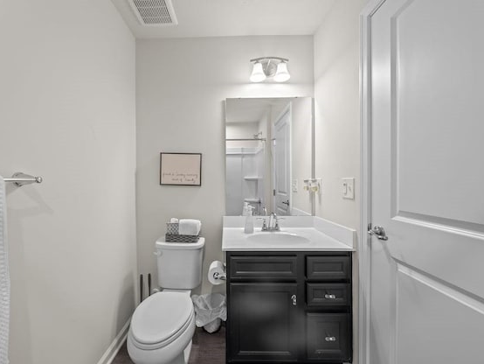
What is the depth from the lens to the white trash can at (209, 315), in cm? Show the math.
Opposite edges: (209, 292), (209, 333)
Actual span across the line of sight ≈ 33.2 cm
Apparent span = 333 - 292 = 41 px
Focal length ≈ 260 px
Distance from the camera = focal length · actual span / apparent span = 260 · 33.2 / 41 = 210.5 cm
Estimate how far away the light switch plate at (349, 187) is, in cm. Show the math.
Opposite edges: (348, 177), (348, 199)
Actual span across the line of sight ≈ 13.5 cm
Apparent span = 199 - 177 = 22 px
Distance from the camera = focal length · actual span / apparent span = 260 · 13.5 / 22 = 159.5 cm
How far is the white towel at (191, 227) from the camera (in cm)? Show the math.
Opposite edges: (178, 227), (201, 227)
Actual span across the line of sight ≈ 18.0 cm
Apparent span = 201 - 178 = 23 px
Distance from the camera = focal length · actual span / apparent span = 260 · 18.0 / 23 = 203.5 cm
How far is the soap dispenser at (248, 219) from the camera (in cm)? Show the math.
Opposite edges: (248, 204), (248, 233)
Actual span across the line of sight ≈ 23.3 cm
Apparent span = 233 - 204 = 29 px
Distance from the camera = focal length · actual span / apparent span = 260 · 23.3 / 29 = 208.9 cm
